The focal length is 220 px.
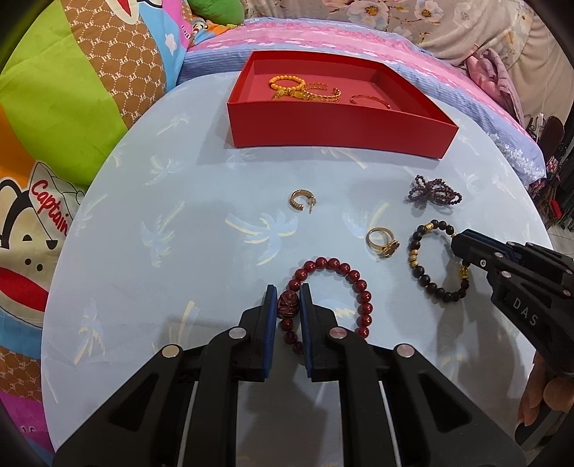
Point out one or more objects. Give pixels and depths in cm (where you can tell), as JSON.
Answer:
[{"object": "red bead bracelet", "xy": [344, 273]}, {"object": "shallow red box", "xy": [341, 126], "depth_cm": 17.9}, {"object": "gold ring", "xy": [381, 242]}]

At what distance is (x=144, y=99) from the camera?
9.67 inches

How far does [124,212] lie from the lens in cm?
15.6

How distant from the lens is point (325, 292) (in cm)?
13.1

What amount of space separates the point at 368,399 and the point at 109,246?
0.641 ft

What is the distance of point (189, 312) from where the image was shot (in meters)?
0.120

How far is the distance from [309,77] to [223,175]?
0.275 metres

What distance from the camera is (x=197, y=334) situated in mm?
114

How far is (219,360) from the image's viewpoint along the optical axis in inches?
2.43

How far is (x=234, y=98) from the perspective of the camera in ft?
0.580

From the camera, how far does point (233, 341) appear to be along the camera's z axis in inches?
2.87

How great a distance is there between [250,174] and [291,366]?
0.482 ft

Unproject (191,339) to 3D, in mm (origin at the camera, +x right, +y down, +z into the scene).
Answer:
(-57, 63, 112)

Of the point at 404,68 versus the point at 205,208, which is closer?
the point at 205,208

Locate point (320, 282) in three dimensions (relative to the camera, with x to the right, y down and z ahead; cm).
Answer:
(2.1, 3.1, 13.4)

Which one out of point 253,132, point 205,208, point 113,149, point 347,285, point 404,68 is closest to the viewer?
point 347,285

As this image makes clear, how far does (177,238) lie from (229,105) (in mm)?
114

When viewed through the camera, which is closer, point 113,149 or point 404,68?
point 113,149
